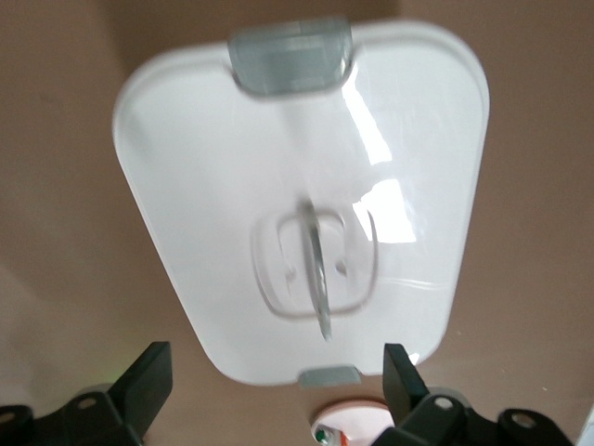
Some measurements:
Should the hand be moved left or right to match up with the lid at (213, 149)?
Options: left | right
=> left
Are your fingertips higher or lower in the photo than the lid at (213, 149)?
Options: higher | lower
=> lower
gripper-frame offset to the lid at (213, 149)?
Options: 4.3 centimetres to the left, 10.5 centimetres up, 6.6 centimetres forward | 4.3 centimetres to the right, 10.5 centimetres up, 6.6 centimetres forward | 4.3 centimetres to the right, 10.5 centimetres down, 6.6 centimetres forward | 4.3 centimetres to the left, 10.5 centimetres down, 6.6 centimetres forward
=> 4.3 centimetres to the left, 10.5 centimetres up, 6.6 centimetres forward
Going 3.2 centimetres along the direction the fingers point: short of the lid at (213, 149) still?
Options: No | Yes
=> Yes
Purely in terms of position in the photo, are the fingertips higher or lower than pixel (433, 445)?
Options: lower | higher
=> higher
